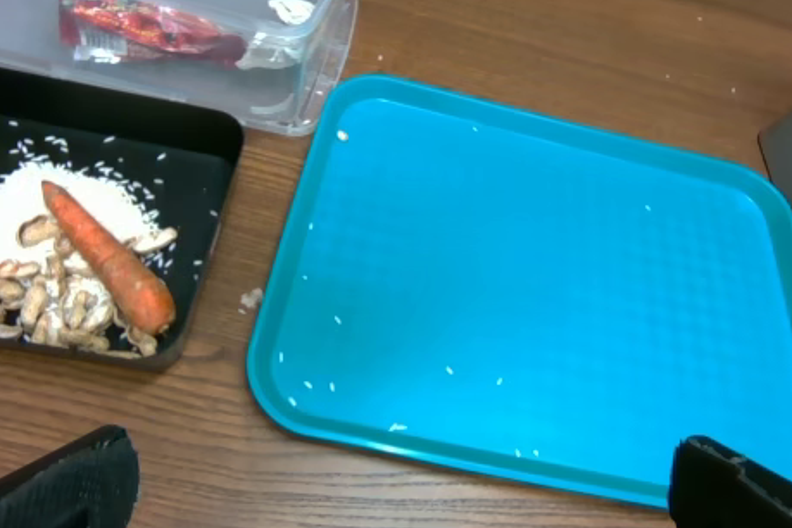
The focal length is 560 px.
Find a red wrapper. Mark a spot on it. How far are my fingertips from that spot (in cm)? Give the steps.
Where the fingertips would meet: pixel (400, 457), depth ≈ 9.5 cm
Red wrapper: pixel (118, 30), depth ≈ 42.1 cm
Forward = object depth - fingertip depth = 42.1 - 9.5 = 32.6 cm
Right of the fingertips ≈ -21.7 cm
Down from the fingertips ≈ -20.7 cm
Total distance = sqrt(forward^2 + right^2 + down^2) = sqrt(32.6^2 + (-21.7)^2 + (-20.7)^2) = 44.3 cm
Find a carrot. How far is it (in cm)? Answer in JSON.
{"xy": [137, 289], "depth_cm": 32.7}
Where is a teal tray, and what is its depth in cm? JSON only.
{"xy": [539, 309], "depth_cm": 40.4}
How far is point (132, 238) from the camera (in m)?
0.370
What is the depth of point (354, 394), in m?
0.350
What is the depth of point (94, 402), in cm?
32.3
